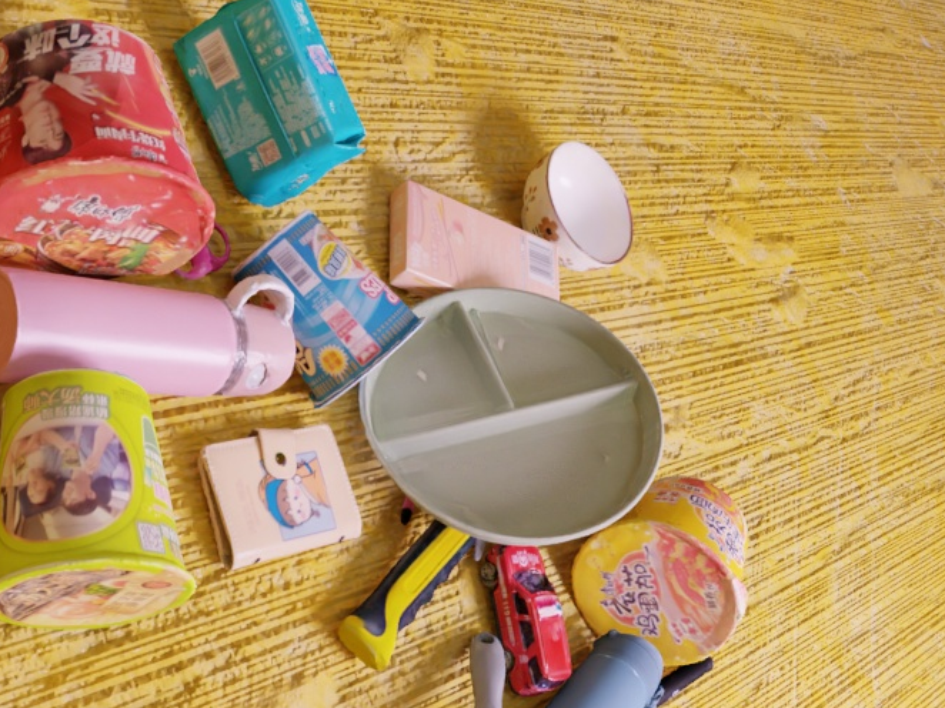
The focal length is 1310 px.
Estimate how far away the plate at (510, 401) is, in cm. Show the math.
Opposite edges: (359, 413), (661, 413)
True size ≈ 22.4 cm
Size in the image = 661 − 359 = 302 px
Distance = focal length × true size / size in the image = 1310 × 22.4 / 302 = 97.2 cm
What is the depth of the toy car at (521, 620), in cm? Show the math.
Opposite edges: (509, 546), (547, 692)
True size ≈ 11.6 cm
Size in the image = √((547 − 509)² + (692 − 546)²) = 151 px
Distance = focal length × true size / size in the image = 1310 × 11.6 / 151 = 100.6 cm
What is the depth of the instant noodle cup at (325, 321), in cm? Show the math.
Opposite edges: (260, 247), (370, 370)
True size ≈ 11.3 cm
Size in the image = √((370 − 260)² + (370 − 247)²) = 165 px
Distance = focal length × true size / size in the image = 1310 × 11.3 / 165 = 89.7 cm
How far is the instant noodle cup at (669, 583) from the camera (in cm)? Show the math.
Opposite edges: (667, 477), (667, 667)
True size ≈ 15.8 cm
Size in the image = 667 − 477 = 190 px
Distance = focal length × true size / size in the image = 1310 × 15.8 / 190 = 108.9 cm
